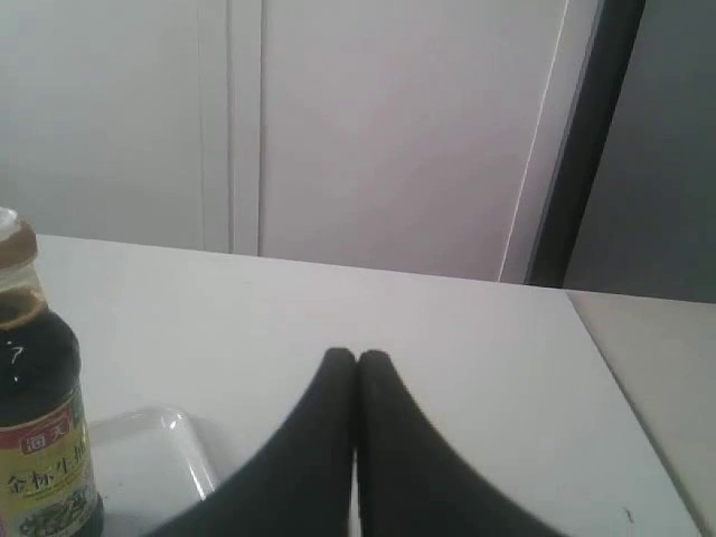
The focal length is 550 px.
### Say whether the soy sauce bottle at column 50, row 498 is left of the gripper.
yep

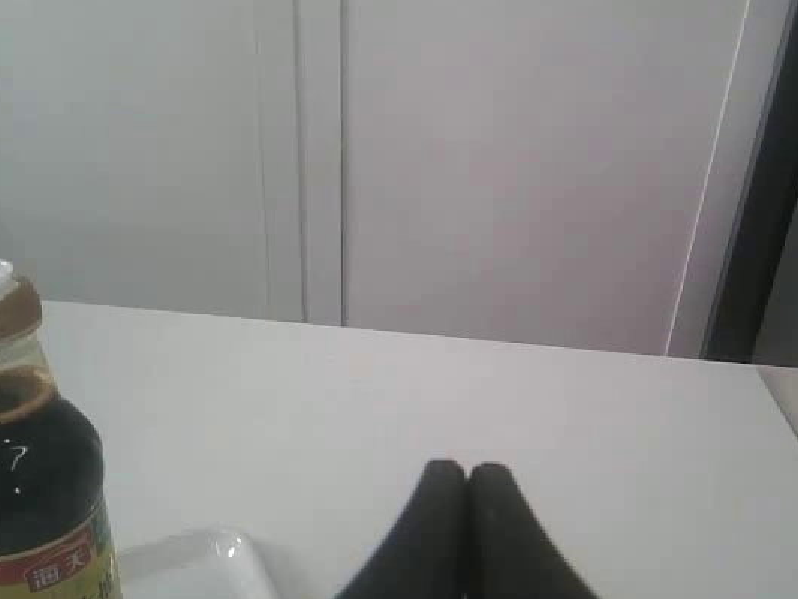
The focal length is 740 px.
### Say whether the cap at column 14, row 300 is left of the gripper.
yep

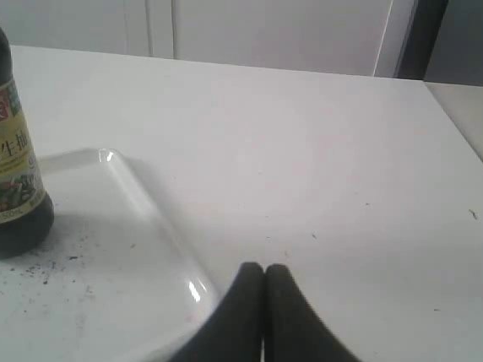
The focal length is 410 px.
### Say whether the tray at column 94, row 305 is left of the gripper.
yep

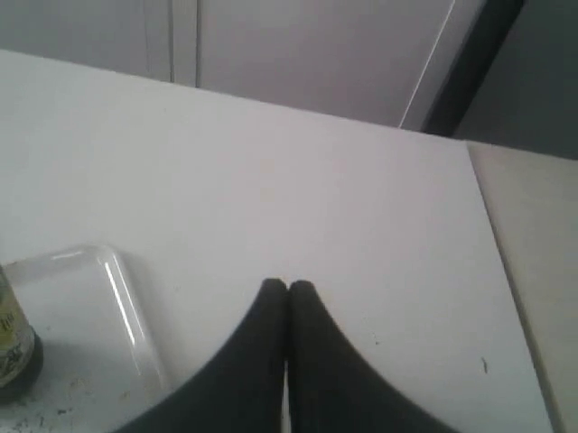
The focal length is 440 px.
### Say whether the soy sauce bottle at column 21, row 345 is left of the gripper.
yep

